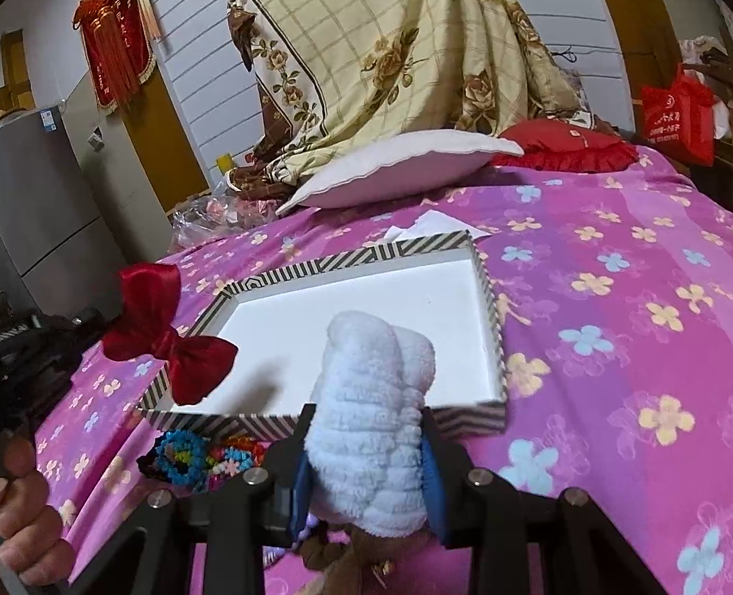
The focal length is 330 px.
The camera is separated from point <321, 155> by 89.3 cm.
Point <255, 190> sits 94.9 cm from the camera.
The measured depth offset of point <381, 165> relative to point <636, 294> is 28.0 cm.
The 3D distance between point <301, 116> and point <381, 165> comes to 68.8 cm.
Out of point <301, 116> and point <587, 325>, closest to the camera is point <587, 325>.
